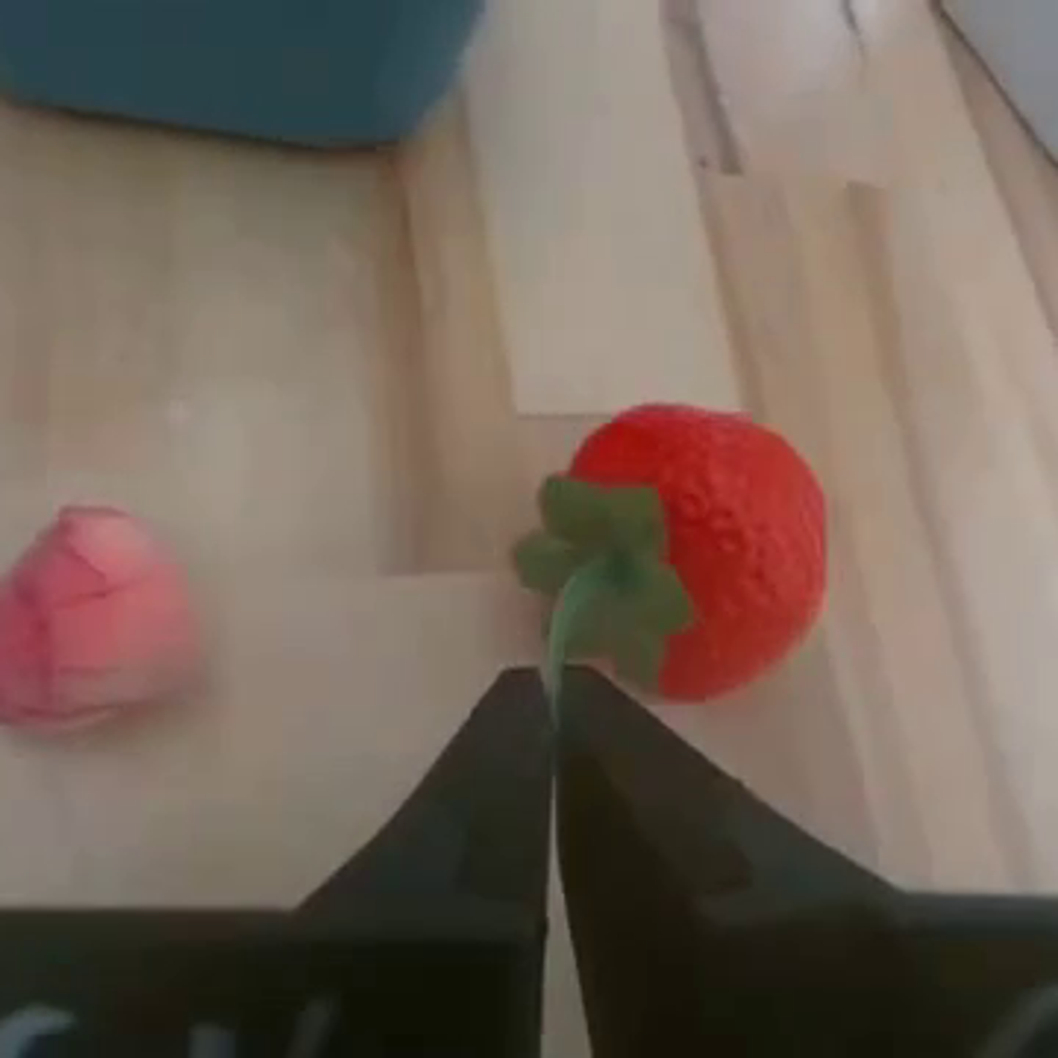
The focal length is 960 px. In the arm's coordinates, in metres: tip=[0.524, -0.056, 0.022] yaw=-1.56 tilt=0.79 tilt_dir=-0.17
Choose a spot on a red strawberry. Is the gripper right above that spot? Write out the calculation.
Red strawberry: pixel (712, 553)
Spot straight below the gripper: (502, 746)
Offset right in the image ≈ 0.020 m
Offset up in the image ≈ 0.019 m
Image right, in the arm's axes = (cos(yaw), sin(yaw)) = (cos(-1.56), sin(-1.56)) = (0.011, -1.000)
Image up, in the arm's axes = (-sin(yaw), cos(yaw)) = (1.000, 0.011)
Move = offset right × image right + offset up × image up = 0.020 × (0.011, -1.000) + 0.019 × (1.000, 0.011) = (0.019, -0.020) m
Target = tip + move = (0.524, -0.056) + (0.019, -0.020) = (0.543, -0.076) m
Length of the move = √(0.019² + (-0.020)²) = 0.028 m
Lined up (within 0.02 m)? 0.028 ≥ 0.02, so no
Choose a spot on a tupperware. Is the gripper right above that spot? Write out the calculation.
Tupperware: pixel (207, 60)
Spot straight below the gripper: (502, 746)
Offset right in the image ≈ -0.048 m
Offset up in the image ≈ 0.089 m
Image right, in the arm's axes = (cos(yaw), sin(yaw)) = (cos(-1.56), sin(-1.56)) = (0.011, -1.000)
Image up, in the arm's axes = (-sin(yaw), cos(yaw)) = (1.000, 0.011)
Move = offset right × image right + offset up × image up = -0.048 × (0.011, -1.000) + 0.089 × (1.000, 0.011) = (0.088, 0.049) m
Target = tip + move = (0.524, -0.056) + (0.088, 0.049) = (0.612, -0.007) m
Length of the move = √(0.088² + 0.049²) = 0.101 m
Lined up (within 0.02 m)? 0.101 ≥ 0.02, so no
